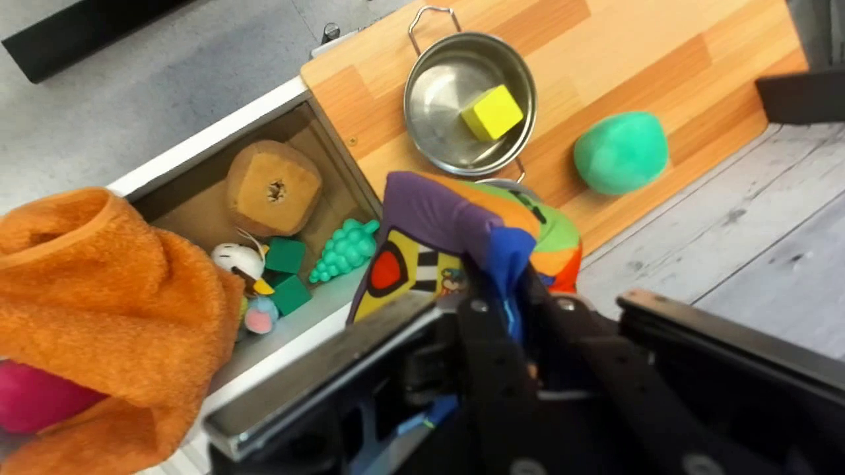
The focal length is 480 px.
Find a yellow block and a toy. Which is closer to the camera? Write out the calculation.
Yellow block: at (491, 116), depth ≈ 34.6 cm
Toy: at (350, 246), depth ≈ 41.2 cm
Depths: 34.6 < 41.2
Answer: yellow block
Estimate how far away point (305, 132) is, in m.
0.41
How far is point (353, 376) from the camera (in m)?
0.10
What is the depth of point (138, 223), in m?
0.32
